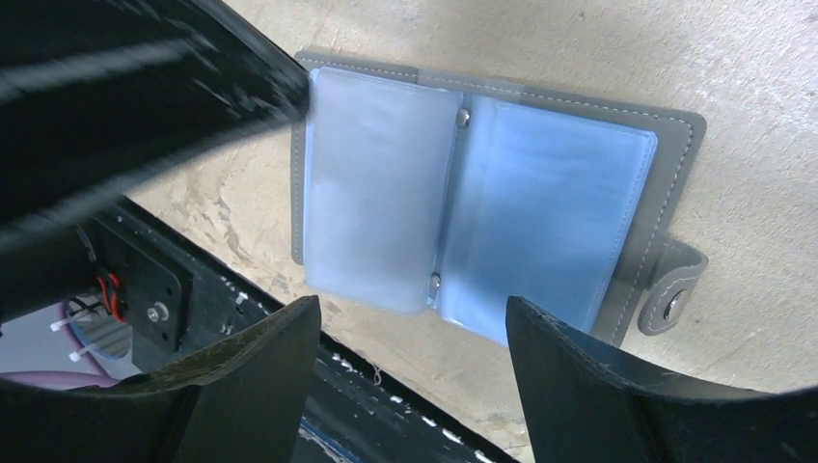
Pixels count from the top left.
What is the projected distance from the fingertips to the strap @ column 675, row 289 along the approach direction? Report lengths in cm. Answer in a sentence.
The forward distance from the fingertips along the tool axis to the strap @ column 675, row 289 is 0.7 centimetres.
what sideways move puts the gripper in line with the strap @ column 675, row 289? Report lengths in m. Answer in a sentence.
The side offset from the fingertips to the strap @ column 675, row 289 works out to 0.097 metres to the right.
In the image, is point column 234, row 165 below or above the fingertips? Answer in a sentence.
In the image, point column 234, row 165 is above the fingertips.
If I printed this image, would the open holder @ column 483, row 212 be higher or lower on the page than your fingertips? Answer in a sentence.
In the image, the open holder @ column 483, row 212 appears higher than the fingertips.
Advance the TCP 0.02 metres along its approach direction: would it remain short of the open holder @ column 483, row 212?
yes
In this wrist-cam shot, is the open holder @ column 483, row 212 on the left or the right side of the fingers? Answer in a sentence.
To grasp the open holder @ column 483, row 212, the jaws have to slide right.
